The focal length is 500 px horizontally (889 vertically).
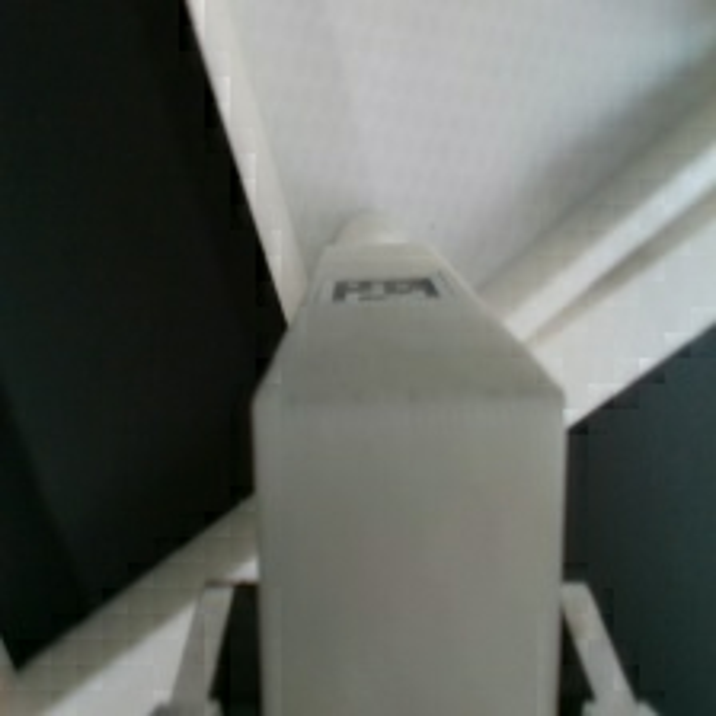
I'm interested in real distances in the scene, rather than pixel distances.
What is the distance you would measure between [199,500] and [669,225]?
17.7cm

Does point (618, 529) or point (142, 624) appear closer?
point (142, 624)

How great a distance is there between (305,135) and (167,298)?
60mm

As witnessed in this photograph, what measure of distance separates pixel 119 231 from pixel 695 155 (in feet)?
0.65

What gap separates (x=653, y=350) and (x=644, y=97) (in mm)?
53

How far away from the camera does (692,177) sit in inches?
6.48

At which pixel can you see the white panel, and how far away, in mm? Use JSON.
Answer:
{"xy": [481, 129], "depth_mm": 182}

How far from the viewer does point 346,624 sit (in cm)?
6.2

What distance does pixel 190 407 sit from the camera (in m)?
0.19

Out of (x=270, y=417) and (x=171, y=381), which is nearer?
(x=270, y=417)

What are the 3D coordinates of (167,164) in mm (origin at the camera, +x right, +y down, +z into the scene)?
(-68, -37, 176)

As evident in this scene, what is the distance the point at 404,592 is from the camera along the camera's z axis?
0.06m

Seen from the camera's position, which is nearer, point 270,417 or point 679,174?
point 270,417

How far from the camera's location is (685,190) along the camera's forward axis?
16.5cm

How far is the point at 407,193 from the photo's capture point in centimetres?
18.4

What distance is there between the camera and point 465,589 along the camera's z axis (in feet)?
0.20

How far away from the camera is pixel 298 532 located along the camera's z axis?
6.1 cm

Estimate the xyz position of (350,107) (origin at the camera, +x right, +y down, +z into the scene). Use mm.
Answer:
(-5, -48, 177)
